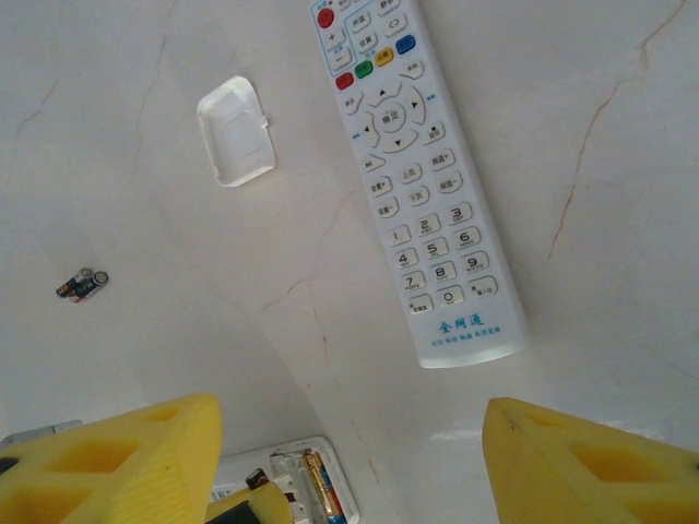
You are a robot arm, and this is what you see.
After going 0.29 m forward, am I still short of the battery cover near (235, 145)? No.
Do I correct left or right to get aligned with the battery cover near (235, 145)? Left.
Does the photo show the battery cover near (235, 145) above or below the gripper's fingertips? Above.
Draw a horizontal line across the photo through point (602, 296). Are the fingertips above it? No.
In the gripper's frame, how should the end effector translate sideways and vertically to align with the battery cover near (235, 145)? Left by 0.069 m / up by 0.020 m.
